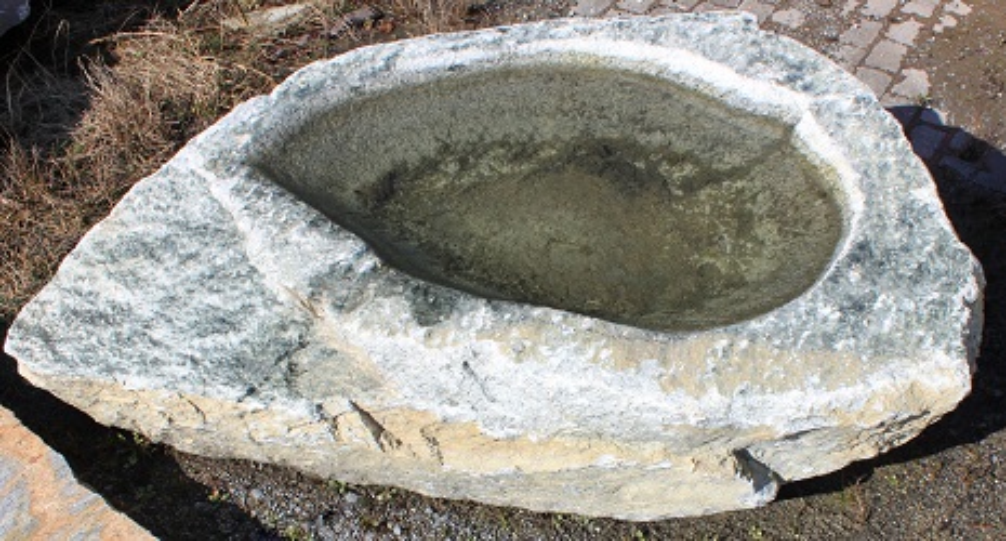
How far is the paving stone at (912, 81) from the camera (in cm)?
443.8
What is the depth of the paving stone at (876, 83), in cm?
448.8
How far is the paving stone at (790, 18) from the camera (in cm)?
485.9
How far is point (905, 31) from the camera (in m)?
4.676
